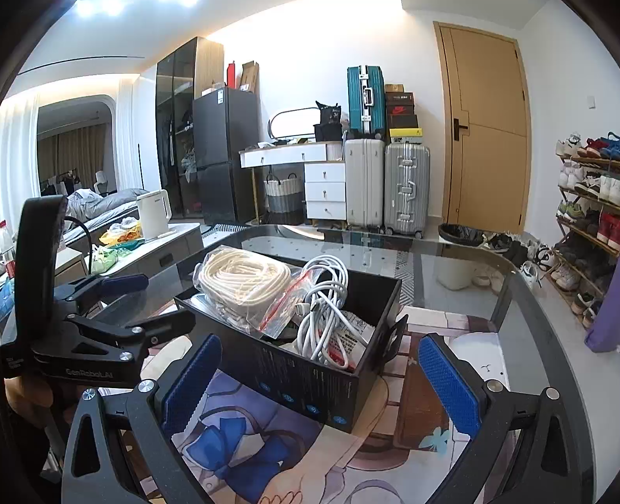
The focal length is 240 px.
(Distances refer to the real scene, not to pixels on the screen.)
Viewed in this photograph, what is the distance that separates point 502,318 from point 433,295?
0.117m

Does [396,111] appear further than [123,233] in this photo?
Yes

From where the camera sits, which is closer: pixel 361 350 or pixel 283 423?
pixel 283 423

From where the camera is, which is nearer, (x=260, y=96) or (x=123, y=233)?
(x=123, y=233)

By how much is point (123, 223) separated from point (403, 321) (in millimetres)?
1451

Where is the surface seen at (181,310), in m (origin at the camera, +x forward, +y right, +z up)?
(0.148, -0.091, -0.040)

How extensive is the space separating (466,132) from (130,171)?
4.158 meters

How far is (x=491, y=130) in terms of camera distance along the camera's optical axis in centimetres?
153.0

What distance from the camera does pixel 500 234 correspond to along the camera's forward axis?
1.458 metres

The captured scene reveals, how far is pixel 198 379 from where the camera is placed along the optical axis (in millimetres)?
77

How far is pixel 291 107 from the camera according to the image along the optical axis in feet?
6.926

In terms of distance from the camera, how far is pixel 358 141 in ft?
5.434

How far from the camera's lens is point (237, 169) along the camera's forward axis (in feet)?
7.142

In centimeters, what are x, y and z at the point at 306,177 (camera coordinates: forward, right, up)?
(194.2, -3.3, 62.2)

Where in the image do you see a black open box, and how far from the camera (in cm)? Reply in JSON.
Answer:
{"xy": [309, 383], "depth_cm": 13.4}

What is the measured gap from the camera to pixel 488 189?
1.761 meters

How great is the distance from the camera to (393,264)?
44.8 centimetres

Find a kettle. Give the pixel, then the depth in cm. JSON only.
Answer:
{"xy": [153, 215], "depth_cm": 97.2}

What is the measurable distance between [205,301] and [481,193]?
243.4 cm
